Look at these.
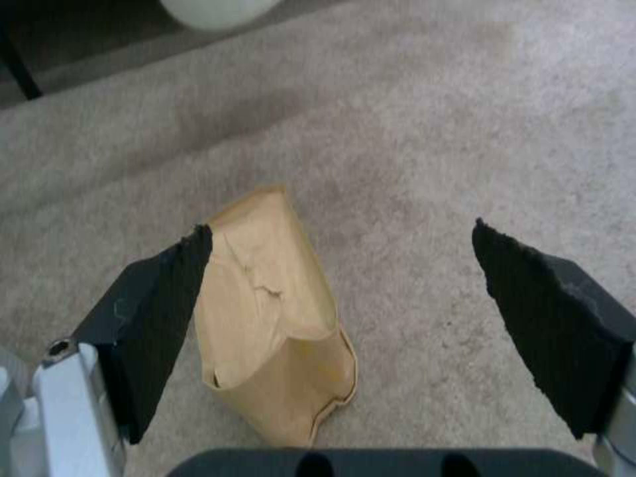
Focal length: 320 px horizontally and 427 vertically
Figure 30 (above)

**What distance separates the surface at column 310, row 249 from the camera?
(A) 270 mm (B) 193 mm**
(A)

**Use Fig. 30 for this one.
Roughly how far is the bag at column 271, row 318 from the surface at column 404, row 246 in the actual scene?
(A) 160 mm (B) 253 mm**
(A)

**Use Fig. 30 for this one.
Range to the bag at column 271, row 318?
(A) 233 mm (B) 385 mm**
(A)

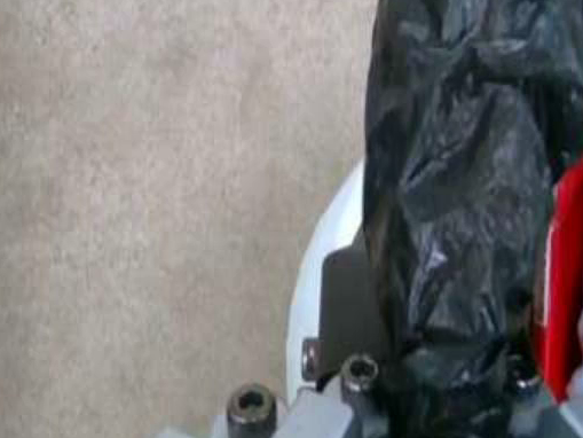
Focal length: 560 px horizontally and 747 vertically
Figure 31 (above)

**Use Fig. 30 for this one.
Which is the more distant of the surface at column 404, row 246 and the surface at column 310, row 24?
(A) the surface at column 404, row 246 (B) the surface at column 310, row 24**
(B)

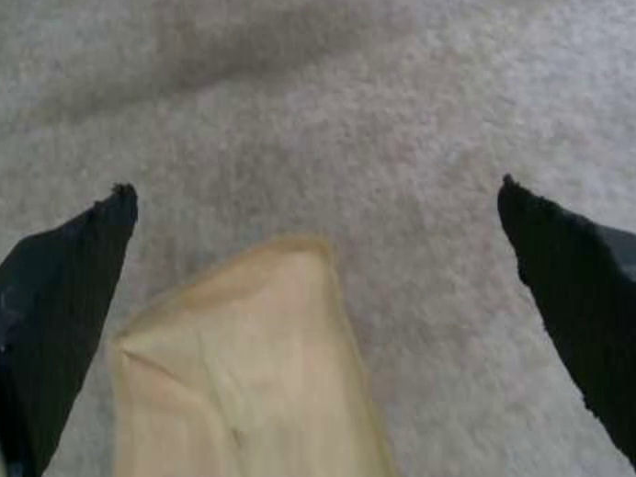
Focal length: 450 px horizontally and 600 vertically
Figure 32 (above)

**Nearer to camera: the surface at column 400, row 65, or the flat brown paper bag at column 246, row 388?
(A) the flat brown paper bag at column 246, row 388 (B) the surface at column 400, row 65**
(A)

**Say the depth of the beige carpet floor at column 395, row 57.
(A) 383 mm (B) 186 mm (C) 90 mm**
(A)

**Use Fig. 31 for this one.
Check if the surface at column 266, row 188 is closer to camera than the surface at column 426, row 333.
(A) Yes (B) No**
(B)

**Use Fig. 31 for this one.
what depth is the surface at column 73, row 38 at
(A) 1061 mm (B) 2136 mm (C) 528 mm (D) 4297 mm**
(C)

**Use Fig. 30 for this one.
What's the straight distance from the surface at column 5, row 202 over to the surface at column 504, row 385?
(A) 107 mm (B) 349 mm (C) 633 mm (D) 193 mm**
(C)

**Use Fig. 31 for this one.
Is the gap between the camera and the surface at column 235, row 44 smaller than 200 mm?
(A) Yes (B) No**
(B)

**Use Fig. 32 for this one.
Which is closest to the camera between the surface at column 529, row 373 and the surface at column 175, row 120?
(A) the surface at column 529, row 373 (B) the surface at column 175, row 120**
(A)

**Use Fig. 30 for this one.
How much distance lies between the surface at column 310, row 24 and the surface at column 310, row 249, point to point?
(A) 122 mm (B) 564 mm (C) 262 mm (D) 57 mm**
(B)

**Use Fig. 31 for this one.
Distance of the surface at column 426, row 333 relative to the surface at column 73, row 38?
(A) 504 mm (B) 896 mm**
(A)

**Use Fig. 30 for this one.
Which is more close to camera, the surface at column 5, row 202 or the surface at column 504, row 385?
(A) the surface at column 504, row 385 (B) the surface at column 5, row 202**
(A)

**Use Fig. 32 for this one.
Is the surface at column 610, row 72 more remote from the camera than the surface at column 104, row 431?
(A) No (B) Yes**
(B)

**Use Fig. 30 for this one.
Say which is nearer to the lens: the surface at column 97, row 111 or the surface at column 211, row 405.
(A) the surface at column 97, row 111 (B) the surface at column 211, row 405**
(B)

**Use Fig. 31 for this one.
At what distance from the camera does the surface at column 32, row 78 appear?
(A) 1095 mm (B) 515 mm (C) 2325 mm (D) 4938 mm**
(B)

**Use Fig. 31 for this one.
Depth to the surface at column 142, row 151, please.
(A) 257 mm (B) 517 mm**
(B)

